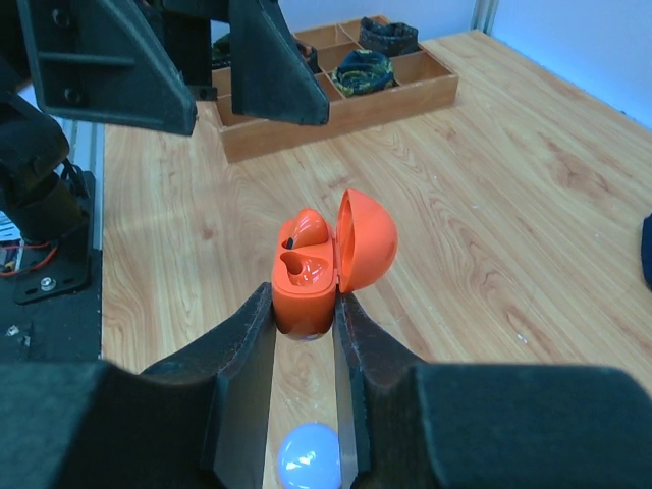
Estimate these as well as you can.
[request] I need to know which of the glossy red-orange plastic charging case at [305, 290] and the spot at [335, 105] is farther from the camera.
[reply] the spot at [335, 105]
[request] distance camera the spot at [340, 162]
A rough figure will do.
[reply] around 52 cm
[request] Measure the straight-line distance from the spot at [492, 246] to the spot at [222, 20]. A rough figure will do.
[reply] around 33 cm
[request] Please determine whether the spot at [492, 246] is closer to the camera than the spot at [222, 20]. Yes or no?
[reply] no
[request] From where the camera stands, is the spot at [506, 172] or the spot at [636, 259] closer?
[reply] the spot at [636, 259]
